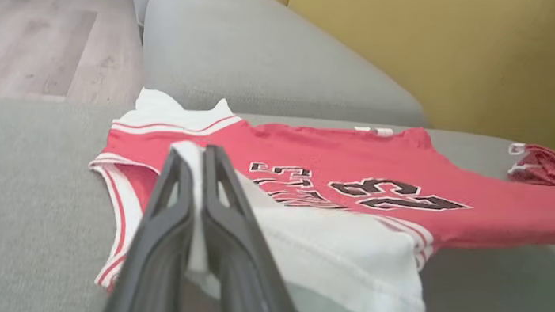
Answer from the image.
Point [295, 51] lies at roughly 89.6 cm from the camera.
The distance between the camera and point [285, 176] comes out to 39.0 cm.
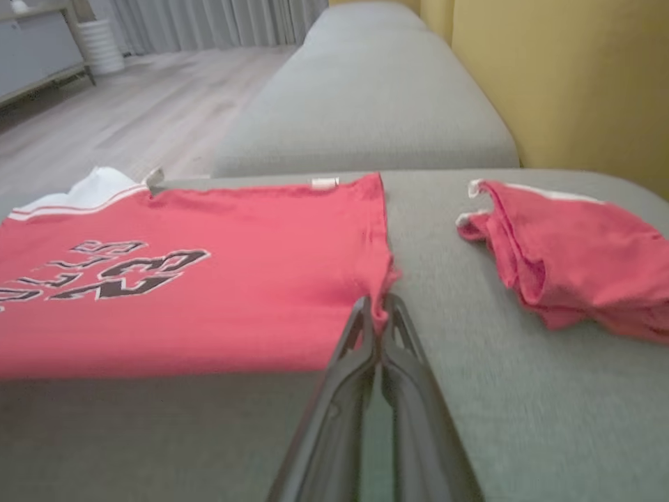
Point [601, 421] lies at roughly 17.1 cm from the camera.
The distance between the camera and point [649, 72] comes out to 40.9 cm.
